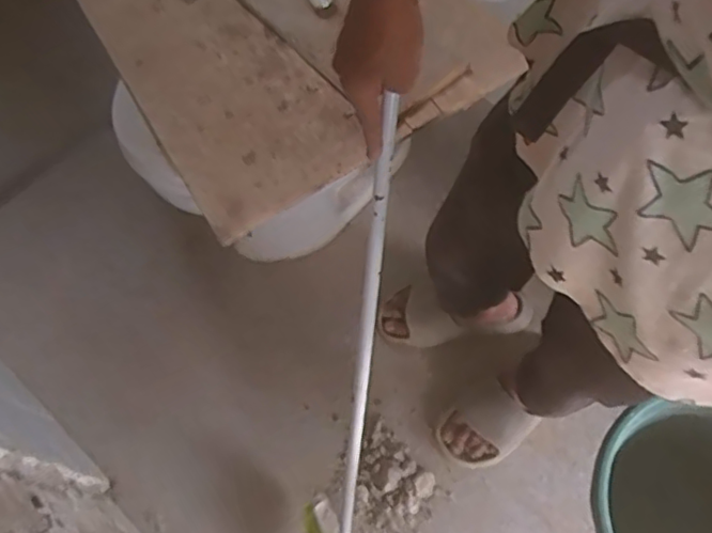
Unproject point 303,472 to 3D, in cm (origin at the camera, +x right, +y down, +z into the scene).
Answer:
(-7.9, 32.5, 109.0)

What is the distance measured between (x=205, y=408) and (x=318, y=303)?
25.7 centimetres

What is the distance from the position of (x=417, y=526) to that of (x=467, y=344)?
11.84 inches

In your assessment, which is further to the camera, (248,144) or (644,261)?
(248,144)

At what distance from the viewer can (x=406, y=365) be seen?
3.748 ft

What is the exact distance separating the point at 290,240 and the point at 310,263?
0.06 meters

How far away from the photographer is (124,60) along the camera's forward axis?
840mm

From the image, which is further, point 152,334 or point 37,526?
point 152,334

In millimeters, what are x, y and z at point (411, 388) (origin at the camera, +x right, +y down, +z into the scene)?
(99, 204, 1126)

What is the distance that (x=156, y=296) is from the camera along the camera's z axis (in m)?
1.20

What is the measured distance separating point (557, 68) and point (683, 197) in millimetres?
114

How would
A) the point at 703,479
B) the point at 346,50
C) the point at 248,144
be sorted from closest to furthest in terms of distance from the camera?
the point at 346,50
the point at 248,144
the point at 703,479

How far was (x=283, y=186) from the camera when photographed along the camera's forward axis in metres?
0.73

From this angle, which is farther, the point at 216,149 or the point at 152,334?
the point at 152,334

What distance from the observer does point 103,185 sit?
1241 mm

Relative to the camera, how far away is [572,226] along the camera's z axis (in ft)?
1.37

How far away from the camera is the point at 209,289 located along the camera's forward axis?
3.972 feet

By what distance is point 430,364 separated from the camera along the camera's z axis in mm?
1142

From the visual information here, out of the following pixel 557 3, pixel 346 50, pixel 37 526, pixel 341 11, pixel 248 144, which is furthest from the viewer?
pixel 341 11

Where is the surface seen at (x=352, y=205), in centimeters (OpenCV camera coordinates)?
(-0.4, -12.4, 125.6)

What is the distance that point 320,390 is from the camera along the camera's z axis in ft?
3.76

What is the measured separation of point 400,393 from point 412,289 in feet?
0.58

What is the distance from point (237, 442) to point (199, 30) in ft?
2.16
